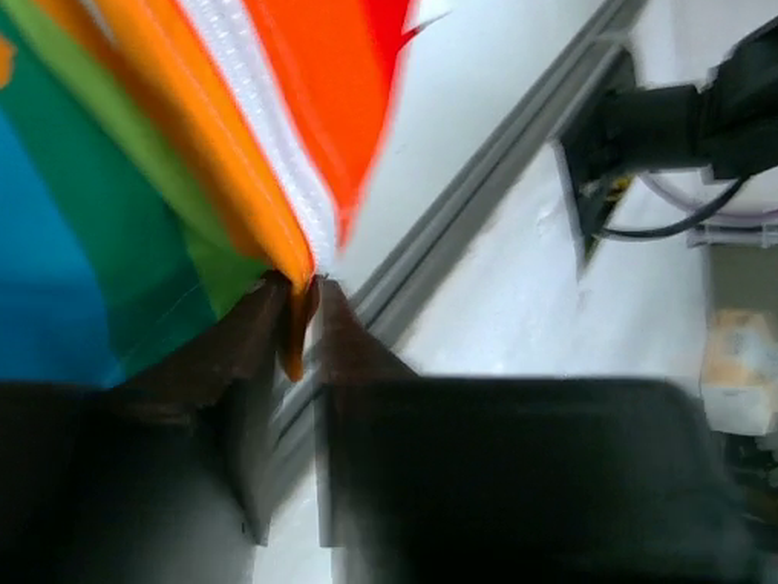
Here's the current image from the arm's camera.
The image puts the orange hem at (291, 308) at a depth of 150 millimeters.
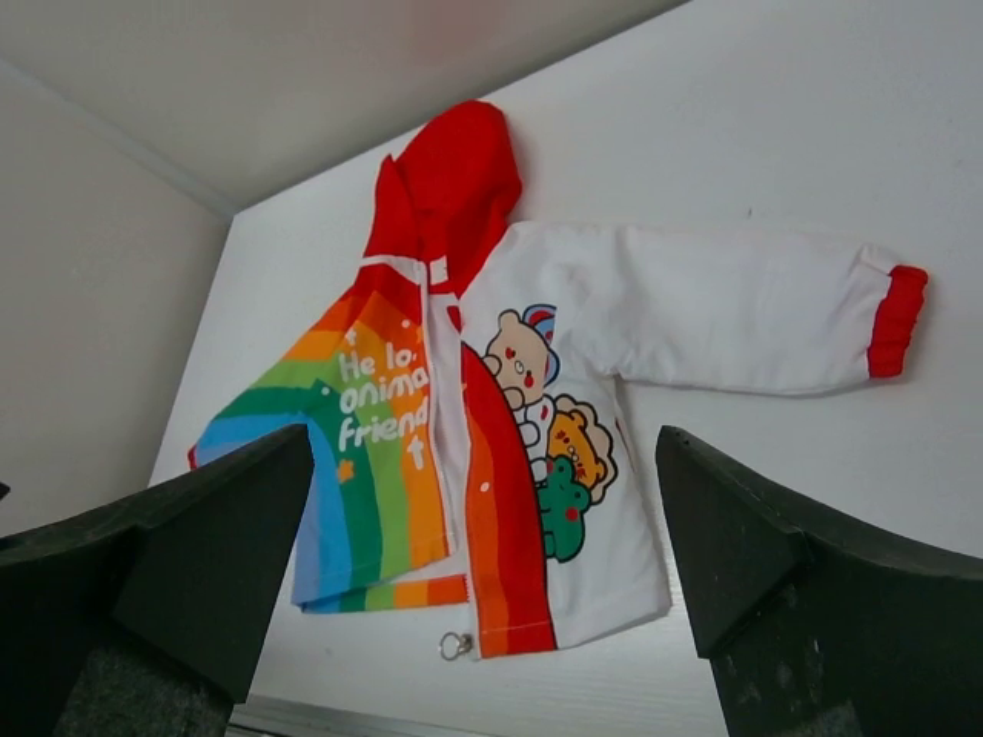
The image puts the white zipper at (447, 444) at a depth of 565 millimeters.
